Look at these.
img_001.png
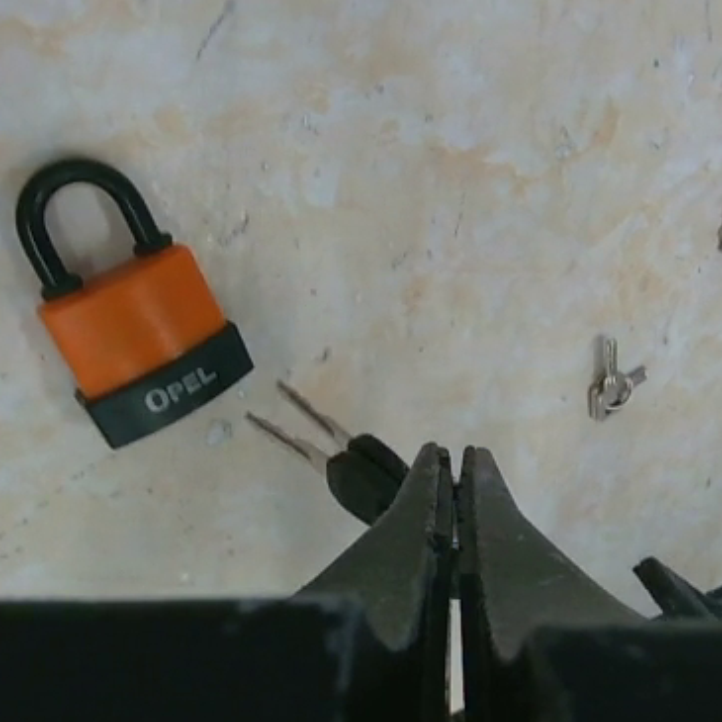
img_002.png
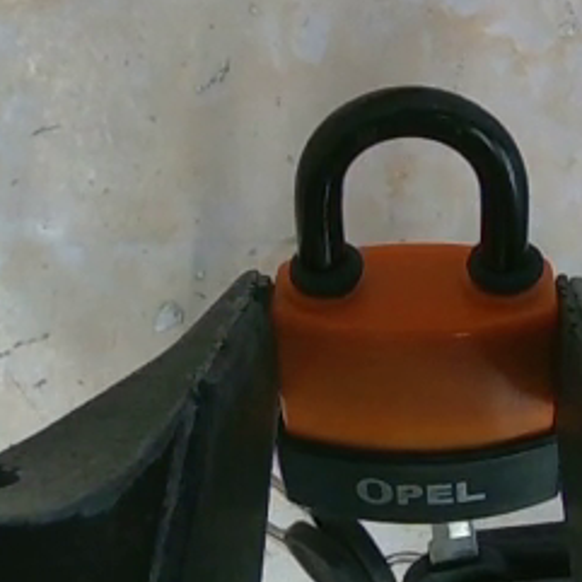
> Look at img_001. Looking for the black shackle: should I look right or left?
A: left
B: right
A
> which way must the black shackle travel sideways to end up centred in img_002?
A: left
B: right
A
